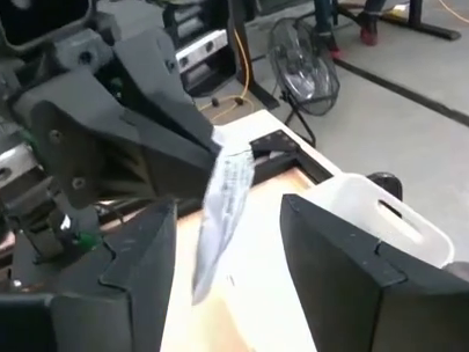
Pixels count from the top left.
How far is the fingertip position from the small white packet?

0.9 centimeters

